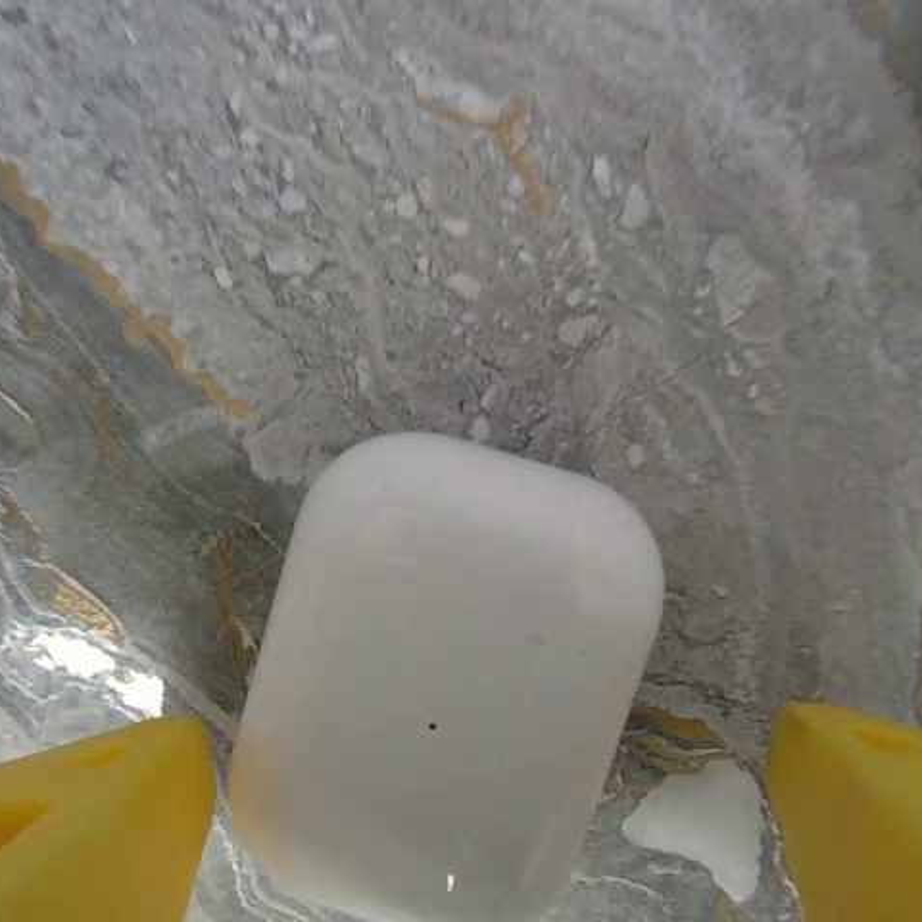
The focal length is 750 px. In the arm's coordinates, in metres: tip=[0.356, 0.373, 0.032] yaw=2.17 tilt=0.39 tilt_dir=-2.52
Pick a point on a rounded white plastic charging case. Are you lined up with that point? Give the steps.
Rounded white plastic charging case: at (442, 673)
Going straight down, the gripper lands at: (490, 745)
Error right in the picture ≈ -0.005 m
Error up in the picture ≈ 0.014 m
Picture right, in the arm's axes = (cos(yaw), sin(yaw)) = (cos(2.17), sin(2.17)) = (-0.564, 0.826)
Picture up, in the arm's axes = (-sin(yaw), cos(yaw)) = (-0.826, -0.564)
Move = error right × picture right + error up × picture up = -0.005 × (-0.564, 0.826) + 0.014 × (-0.826, -0.564) = (-0.009, -0.012) m
Target = tip + move = (0.356, 0.373) + (-0.009, -0.012) = (0.347, 0.361) m
Distance to move = √((-0.009)² + (-0.012)²) = 0.015 m
Lined up (within 0.02 m)? 0.015 < 0.02, so yes
